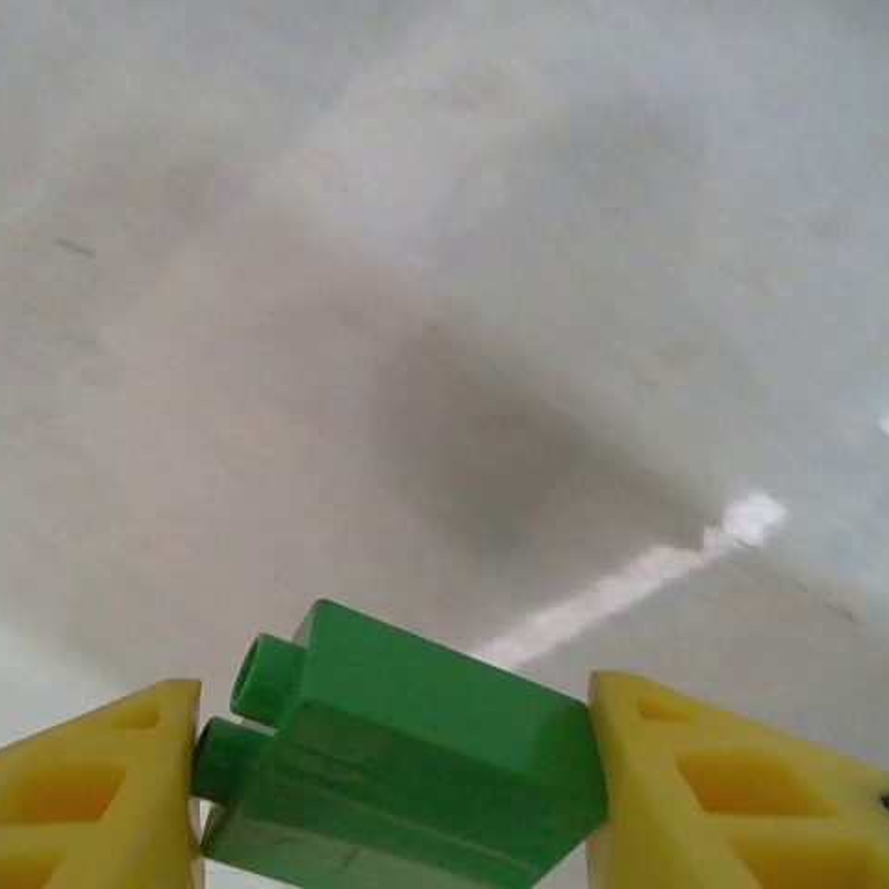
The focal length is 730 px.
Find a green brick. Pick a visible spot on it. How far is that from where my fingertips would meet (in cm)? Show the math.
Where the fingertips would meet: at (395, 721), depth ≈ 9.3 cm
Green brick: at (389, 760), depth ≈ 7.6 cm
Forward = object depth - fingertip depth = 7.6 - 9.3 = -1.7 cm
Right of the fingertips ≈ -0.1 cm
Down from the fingertips ≈ -0.2 cm
Total distance = √(forward² + right² + down²) = √((-1.7)² + (-0.1)² + (-0.2)²) = 1.7 cm
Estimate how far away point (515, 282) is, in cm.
11.4
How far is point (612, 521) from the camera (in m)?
0.12
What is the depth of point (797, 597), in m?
0.12
